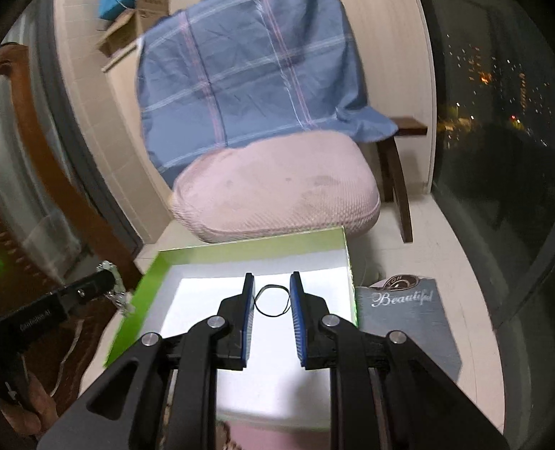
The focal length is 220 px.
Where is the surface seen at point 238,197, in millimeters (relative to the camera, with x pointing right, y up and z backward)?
(-62, 43, -346)

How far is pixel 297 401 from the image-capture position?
16.7cm

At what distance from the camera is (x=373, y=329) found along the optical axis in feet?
0.665

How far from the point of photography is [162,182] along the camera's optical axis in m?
1.199

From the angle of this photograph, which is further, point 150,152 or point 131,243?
point 131,243

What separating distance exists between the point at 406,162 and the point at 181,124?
102.4 cm

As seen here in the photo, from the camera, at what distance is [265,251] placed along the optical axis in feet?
0.906

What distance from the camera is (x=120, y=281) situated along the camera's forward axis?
0.505 feet

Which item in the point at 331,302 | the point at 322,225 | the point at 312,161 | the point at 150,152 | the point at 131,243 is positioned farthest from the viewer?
the point at 131,243

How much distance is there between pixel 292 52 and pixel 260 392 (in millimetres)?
940

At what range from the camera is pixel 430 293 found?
223mm

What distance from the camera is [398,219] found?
90.6cm

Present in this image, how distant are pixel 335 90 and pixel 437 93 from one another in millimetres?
482

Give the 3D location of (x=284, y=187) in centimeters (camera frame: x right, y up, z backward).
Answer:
(1.1, 5.8, -33.7)

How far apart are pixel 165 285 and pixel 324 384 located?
267 millimetres

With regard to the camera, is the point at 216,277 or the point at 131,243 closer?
the point at 216,277

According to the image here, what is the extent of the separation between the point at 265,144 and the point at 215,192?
0.219m

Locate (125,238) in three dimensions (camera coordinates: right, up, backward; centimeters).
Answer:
(-91.0, -8.3, -109.0)

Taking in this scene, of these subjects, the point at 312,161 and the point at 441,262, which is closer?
the point at 312,161

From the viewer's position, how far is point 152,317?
0.864 ft

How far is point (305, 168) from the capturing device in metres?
0.371

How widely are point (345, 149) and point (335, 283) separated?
28.0cm

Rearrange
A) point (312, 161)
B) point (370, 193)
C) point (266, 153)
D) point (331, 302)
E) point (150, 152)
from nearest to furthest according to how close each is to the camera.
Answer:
point (331, 302) < point (370, 193) < point (312, 161) < point (266, 153) < point (150, 152)
